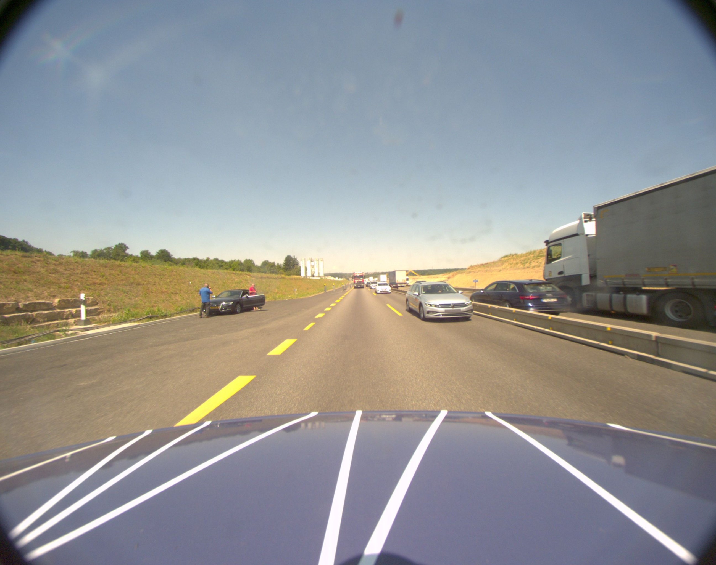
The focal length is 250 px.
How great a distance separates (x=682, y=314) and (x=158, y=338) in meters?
15.8

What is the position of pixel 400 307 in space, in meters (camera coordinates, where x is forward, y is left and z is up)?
(15.37, -2.50, -1.36)

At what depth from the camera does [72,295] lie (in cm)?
1125

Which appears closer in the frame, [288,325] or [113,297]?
[288,325]

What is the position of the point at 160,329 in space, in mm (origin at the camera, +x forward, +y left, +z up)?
(10475, 8302, -1849)

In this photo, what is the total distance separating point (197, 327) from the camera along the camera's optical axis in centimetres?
1078

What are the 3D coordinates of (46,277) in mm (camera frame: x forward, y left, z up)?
(11253, 13990, 328)

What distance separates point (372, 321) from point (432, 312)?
2503mm

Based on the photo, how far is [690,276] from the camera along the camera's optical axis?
6.42 metres

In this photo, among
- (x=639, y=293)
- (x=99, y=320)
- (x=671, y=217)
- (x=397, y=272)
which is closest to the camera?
(x=671, y=217)

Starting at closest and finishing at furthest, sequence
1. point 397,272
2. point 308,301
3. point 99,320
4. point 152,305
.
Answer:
point 99,320 → point 152,305 → point 308,301 → point 397,272

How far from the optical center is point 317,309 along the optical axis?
53.7 ft

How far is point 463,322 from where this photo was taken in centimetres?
945

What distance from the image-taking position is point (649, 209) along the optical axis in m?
7.30

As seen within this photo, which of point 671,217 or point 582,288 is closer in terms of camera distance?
point 671,217

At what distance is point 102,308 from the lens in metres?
11.8

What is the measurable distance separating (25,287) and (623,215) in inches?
871

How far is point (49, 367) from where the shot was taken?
5.67m

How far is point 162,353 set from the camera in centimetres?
662

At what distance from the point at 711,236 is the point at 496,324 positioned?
5.25 m

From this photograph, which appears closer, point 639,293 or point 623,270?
point 623,270

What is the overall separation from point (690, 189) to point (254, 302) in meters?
17.6

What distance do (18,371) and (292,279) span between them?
43.3 meters
